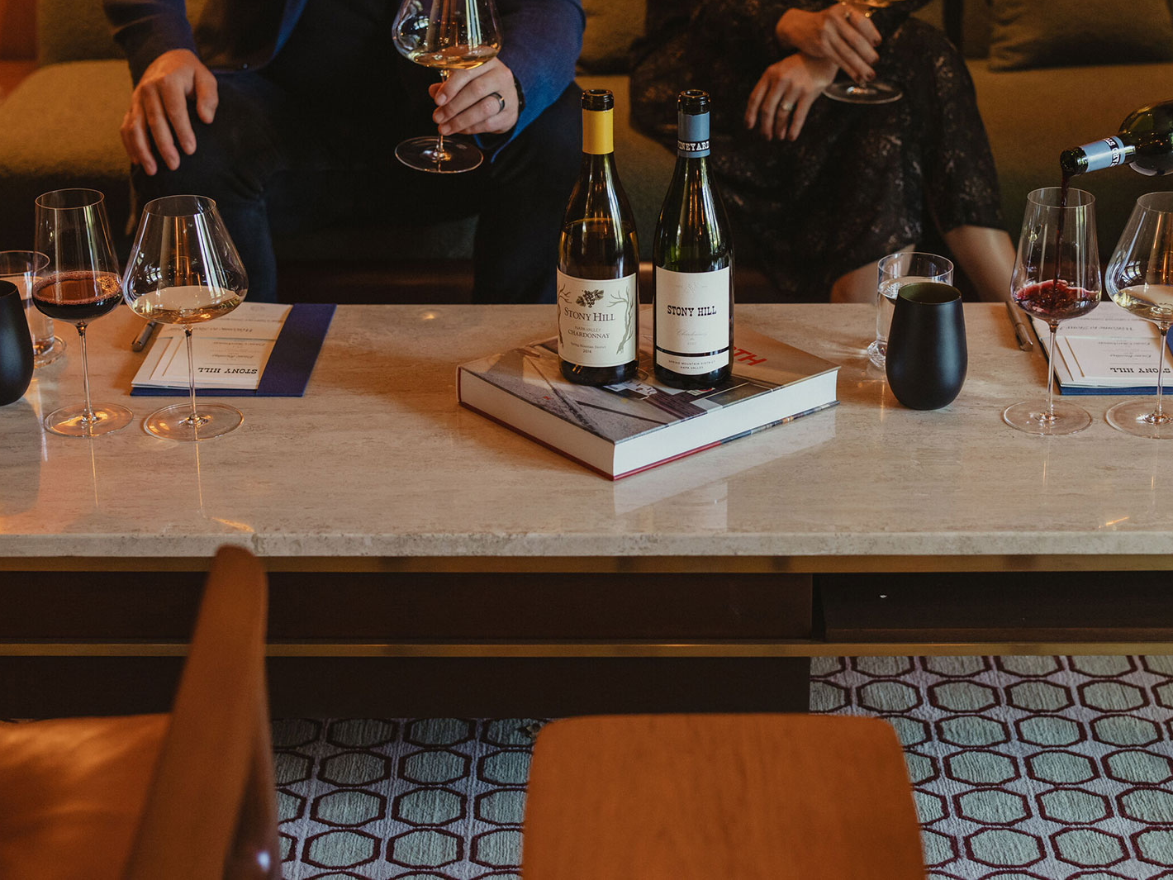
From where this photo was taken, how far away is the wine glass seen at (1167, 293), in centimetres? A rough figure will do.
230 cm from the camera.
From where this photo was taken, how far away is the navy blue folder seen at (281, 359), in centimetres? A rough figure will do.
250 cm from the camera.
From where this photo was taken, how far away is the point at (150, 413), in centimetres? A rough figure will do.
238 cm from the camera.
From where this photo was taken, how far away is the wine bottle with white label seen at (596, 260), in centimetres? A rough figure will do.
230 cm from the camera.
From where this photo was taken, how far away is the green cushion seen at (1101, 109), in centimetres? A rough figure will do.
358 cm from the camera.
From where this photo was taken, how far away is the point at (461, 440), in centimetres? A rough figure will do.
232 cm from the camera.
